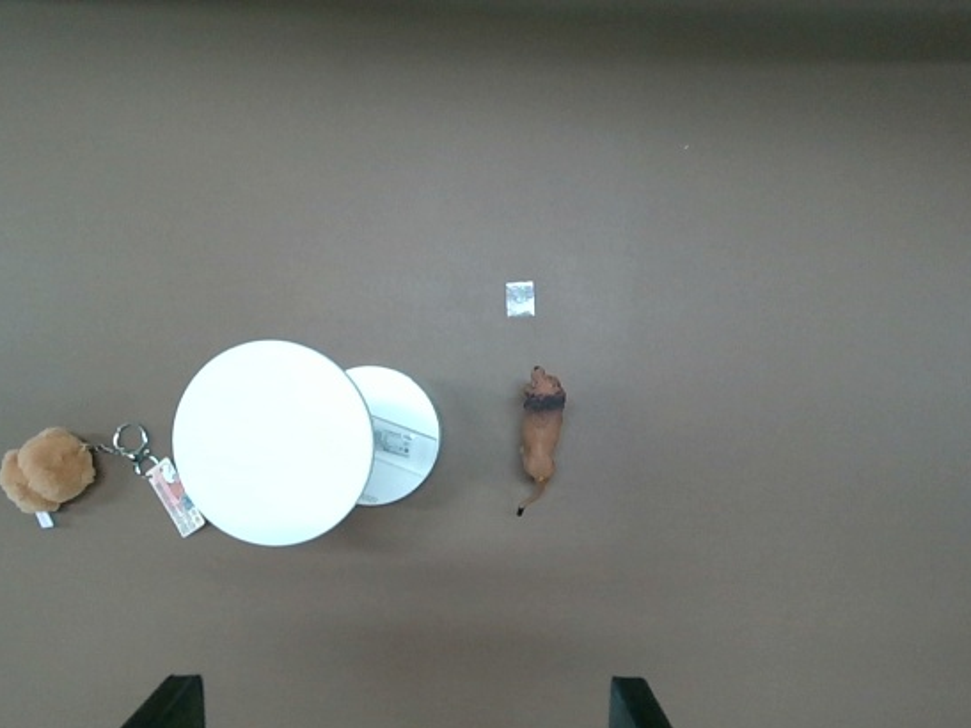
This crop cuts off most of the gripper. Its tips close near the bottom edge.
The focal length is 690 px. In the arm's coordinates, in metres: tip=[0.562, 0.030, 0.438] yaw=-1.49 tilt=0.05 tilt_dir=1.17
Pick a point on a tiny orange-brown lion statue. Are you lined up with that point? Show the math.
Tiny orange-brown lion statue: pixel (544, 403)
Where the gripper would land: (465, 471)
Gap right in the image ≈ 0.065 m
Gap up in the image ≈ 0.060 m
Image right, in the arm's axes = (cos(yaw), sin(yaw)) = (cos(-1.49), sin(-1.49)) = (0.081, -0.997)
Image up, in the arm's axes = (-sin(yaw), cos(yaw)) = (0.997, 0.081)
Move = gap right × image right + gap up × image up = 0.065 × (0.081, -0.997) + 0.060 × (0.997, 0.081) = (0.065, -0.060) m
New position = tip + move = (0.562, 0.030) + (0.065, -0.060) = (0.627, -0.030) m
Distance to move = √(0.065² + (-0.060)²) = 0.088 m
Lined up (within 0.02 m)? 0.088 ≥ 0.02, so no
